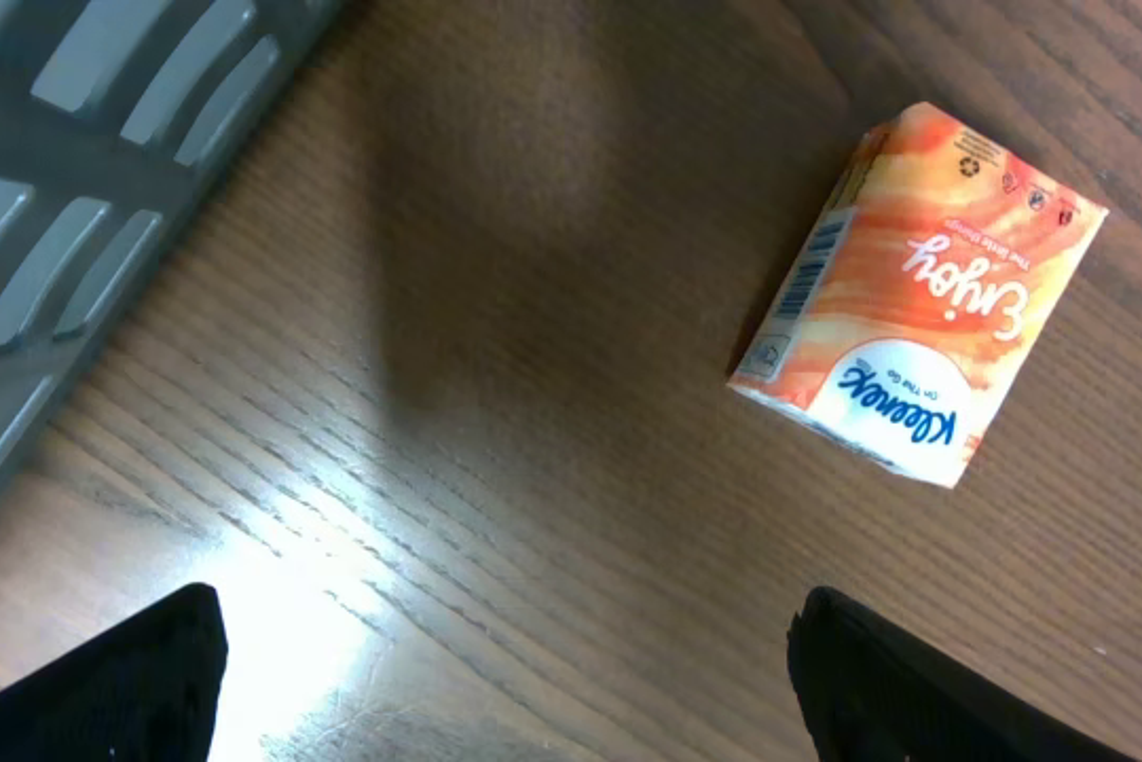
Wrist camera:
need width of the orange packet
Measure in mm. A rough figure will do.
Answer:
55
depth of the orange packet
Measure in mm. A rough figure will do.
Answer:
153
